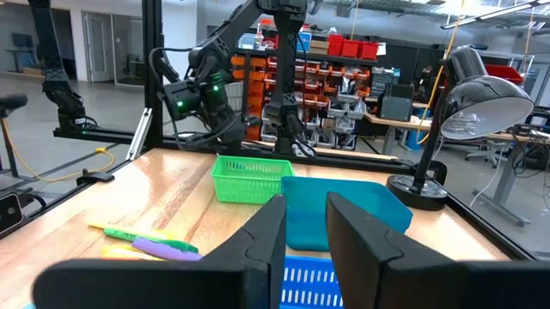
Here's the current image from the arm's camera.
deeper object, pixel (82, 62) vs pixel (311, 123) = pixel (82, 62)
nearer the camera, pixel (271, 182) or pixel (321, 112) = pixel (271, 182)
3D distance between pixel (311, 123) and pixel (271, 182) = 1.866 metres
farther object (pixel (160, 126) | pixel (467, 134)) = pixel (160, 126)
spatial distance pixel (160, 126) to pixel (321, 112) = 1.721 metres
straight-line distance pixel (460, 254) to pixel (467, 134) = 0.213 metres
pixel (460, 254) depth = 0.426 metres
